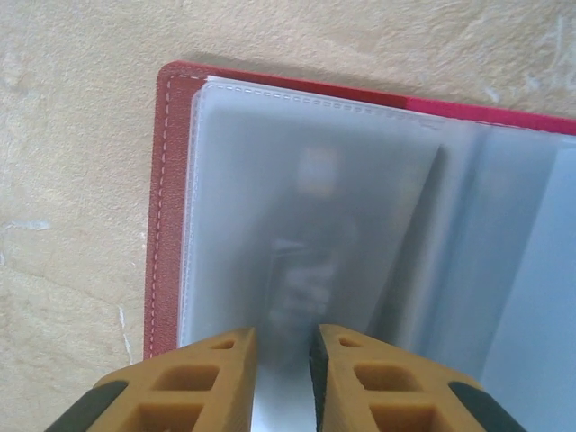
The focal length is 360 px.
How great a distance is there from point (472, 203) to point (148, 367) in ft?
0.243

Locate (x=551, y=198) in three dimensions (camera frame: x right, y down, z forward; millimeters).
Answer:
(55, -3, 73)

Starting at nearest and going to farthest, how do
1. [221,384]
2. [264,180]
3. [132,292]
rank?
1. [221,384]
2. [264,180]
3. [132,292]

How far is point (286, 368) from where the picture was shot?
3.74 inches

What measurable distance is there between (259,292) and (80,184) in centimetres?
6.2

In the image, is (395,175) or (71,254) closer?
(395,175)

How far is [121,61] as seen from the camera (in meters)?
0.093

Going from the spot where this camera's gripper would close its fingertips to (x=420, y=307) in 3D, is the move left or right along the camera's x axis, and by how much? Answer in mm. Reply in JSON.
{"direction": "right", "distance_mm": 31}

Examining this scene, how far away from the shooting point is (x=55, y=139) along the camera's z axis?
10.2cm

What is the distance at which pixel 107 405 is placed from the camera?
0.187 feet

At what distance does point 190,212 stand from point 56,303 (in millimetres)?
62

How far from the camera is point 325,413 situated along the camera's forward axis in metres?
0.076

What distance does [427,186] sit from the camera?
0.250ft

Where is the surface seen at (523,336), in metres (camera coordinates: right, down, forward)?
(0.054, 0.028, 0.080)

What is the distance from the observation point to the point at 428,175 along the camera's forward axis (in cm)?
7.6

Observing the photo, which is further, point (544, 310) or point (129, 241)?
point (129, 241)

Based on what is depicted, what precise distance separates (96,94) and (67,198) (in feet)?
0.108

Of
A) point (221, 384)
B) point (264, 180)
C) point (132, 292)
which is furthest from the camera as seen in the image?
point (132, 292)

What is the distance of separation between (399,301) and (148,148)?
0.076 metres

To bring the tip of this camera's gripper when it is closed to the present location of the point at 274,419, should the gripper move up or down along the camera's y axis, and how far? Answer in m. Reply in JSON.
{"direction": "down", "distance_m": 0.024}

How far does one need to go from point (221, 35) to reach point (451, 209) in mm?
67

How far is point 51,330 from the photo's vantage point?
0.390 feet

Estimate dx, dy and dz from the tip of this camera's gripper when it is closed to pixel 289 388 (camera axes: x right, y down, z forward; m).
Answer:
(0.000, 0.013, 0.002)

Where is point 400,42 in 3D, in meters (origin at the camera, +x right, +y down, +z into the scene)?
(0.026, -0.038, 0.079)

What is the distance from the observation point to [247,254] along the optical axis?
91 mm

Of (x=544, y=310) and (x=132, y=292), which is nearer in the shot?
(x=544, y=310)

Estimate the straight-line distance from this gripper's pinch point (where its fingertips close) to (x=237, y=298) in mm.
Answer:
18
